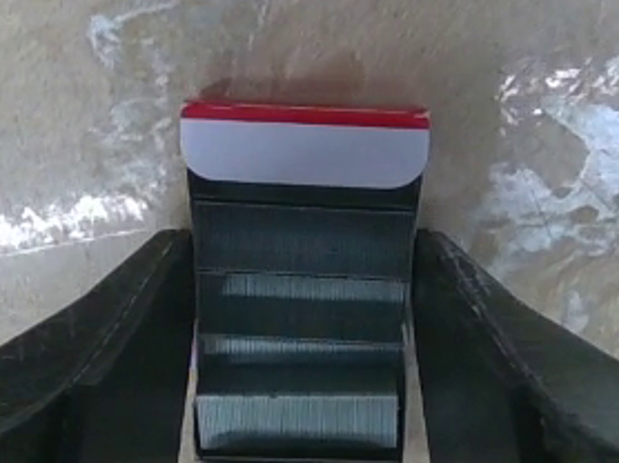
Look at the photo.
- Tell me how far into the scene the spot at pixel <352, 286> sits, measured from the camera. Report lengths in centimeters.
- around 14.5 cm
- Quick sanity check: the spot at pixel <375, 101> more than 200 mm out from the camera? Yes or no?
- no
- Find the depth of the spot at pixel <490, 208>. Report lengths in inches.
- around 5.9 in
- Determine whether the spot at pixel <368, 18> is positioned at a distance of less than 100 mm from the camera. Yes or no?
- no
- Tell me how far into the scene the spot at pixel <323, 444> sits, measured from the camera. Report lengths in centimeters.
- around 15.8 cm
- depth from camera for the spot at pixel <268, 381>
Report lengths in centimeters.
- around 15.3 cm
